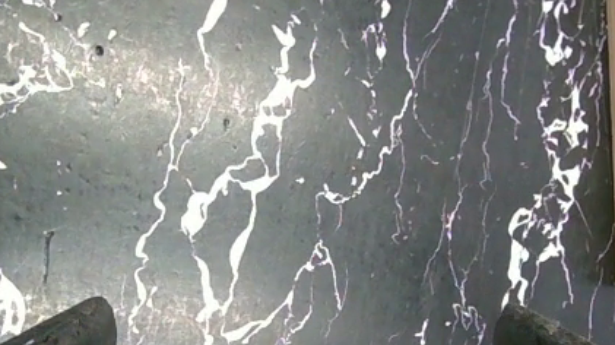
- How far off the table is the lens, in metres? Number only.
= 0.282
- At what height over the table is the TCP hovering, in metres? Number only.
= 0.156
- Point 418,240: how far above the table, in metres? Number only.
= 0.000
